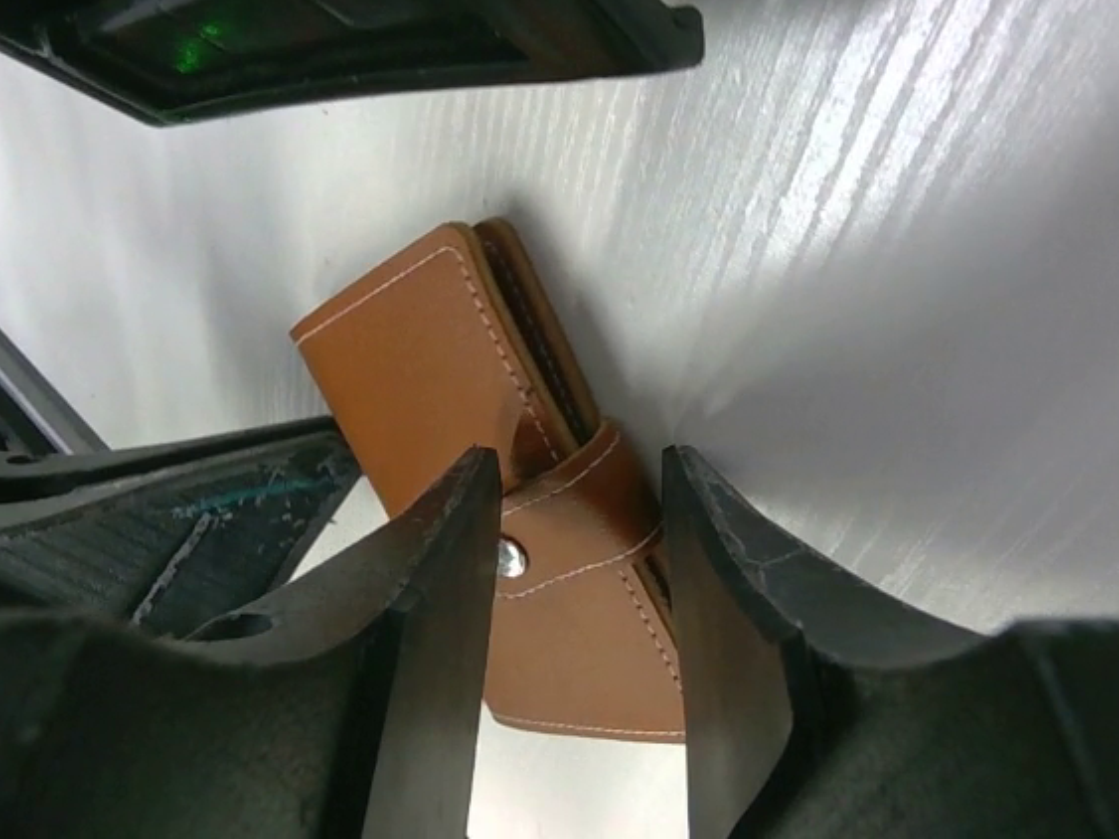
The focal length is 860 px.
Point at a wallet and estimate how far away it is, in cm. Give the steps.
Location: (436, 352)
Edges: (390, 258), (647, 740)
Size in pixels = √((647 − 390)² + (740 − 258)²) = 546 px
Actual size ≈ 10.5 cm
Depth = focal length × actual size / size in pixels = 860 × 10.5 / 546 = 16.5 cm
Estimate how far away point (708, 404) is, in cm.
14.3
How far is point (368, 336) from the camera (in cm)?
17.1
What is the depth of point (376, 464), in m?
0.189
